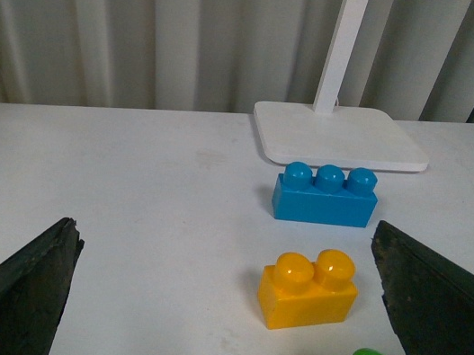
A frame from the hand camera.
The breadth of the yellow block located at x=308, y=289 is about 7 centimeters.
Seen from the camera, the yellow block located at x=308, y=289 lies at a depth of 25 centimeters.
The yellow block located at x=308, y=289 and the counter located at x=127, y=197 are 22 centimeters apart.
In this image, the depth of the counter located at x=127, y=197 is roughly 40 centimeters.
